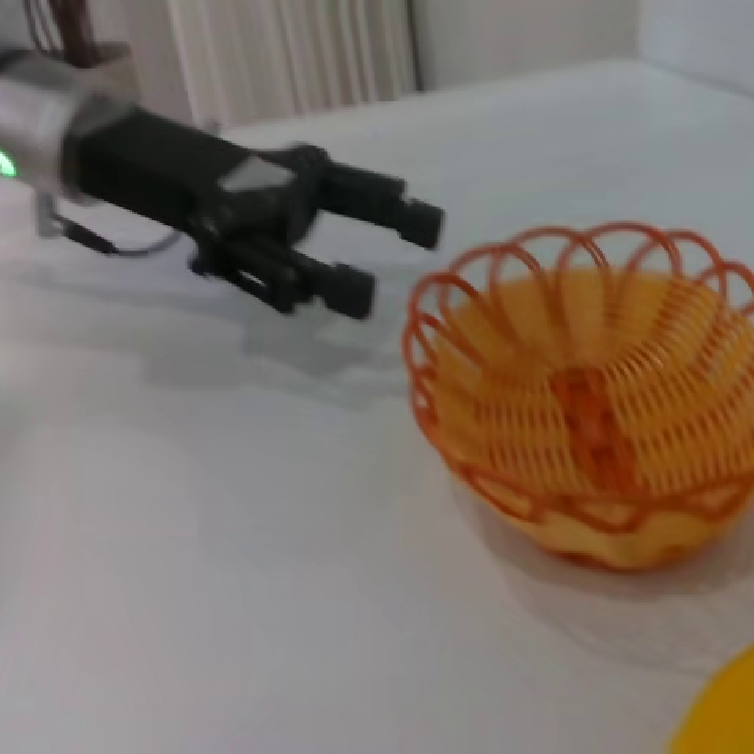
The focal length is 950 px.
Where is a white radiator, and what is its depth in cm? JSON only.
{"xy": [259, 58], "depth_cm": 157.4}
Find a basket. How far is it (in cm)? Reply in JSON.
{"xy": [619, 407], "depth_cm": 31.9}
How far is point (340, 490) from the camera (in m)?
0.306
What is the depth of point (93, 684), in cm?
24.4
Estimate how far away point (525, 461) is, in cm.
29.7
